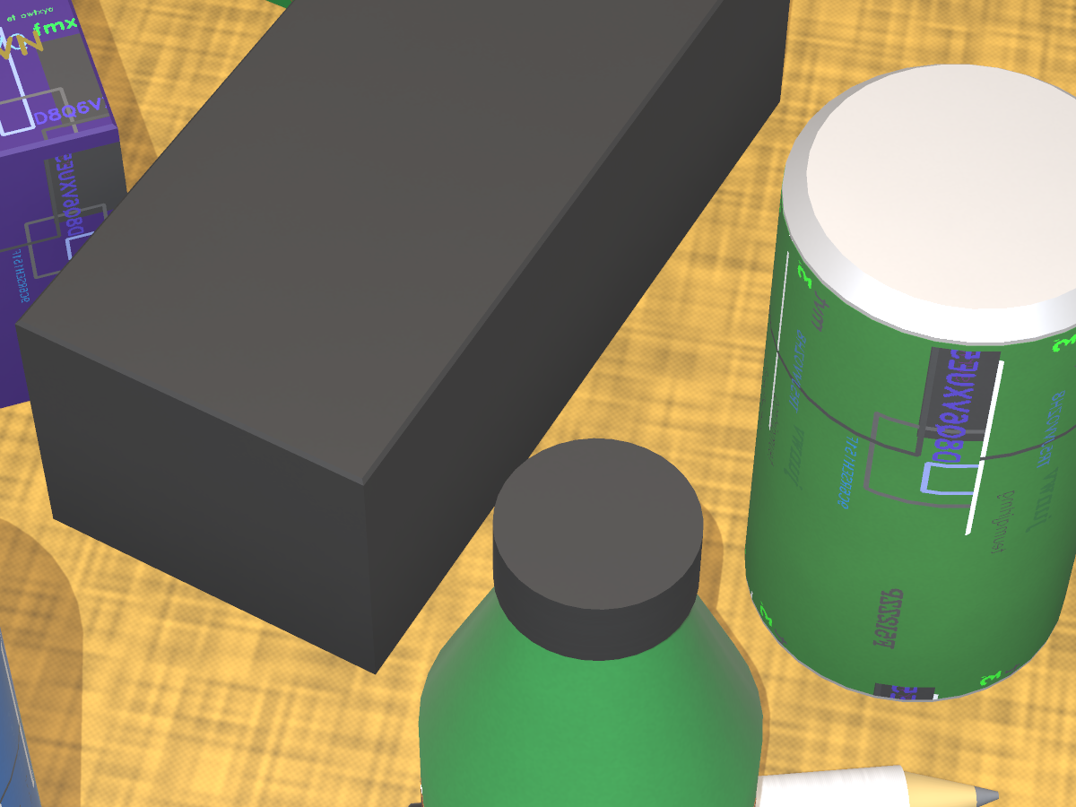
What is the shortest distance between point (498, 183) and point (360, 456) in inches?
2.88

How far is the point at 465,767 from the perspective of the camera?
472 millimetres

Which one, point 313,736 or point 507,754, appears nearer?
point 507,754

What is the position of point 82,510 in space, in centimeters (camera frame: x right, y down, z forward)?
(-9.4, 2.2, 64.7)

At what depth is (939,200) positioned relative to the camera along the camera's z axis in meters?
0.551

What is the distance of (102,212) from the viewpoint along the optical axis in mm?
638

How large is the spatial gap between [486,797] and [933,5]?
0.337 metres

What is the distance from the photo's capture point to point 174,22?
74.7 centimetres

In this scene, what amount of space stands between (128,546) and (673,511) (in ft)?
0.743

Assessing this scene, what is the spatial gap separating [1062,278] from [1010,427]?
0.102 ft

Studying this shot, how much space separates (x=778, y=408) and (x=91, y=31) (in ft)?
0.776

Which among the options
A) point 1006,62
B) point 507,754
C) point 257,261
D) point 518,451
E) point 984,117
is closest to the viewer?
point 507,754

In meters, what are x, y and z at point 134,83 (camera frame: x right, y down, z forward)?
(-0.094, -0.075, 0.734)

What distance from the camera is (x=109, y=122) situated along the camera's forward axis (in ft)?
2.037

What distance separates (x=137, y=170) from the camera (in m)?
0.718

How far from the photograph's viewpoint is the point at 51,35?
63.5 centimetres

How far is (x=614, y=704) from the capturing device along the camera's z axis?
1.495 ft

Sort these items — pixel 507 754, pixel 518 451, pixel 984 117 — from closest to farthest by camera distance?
pixel 507 754
pixel 984 117
pixel 518 451

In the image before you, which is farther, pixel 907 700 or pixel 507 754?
pixel 907 700

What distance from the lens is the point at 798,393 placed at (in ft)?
1.882

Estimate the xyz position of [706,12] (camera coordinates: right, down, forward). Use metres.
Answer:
(0.035, -0.082, 0.658)

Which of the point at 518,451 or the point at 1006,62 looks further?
the point at 1006,62

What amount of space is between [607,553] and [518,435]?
0.213 metres
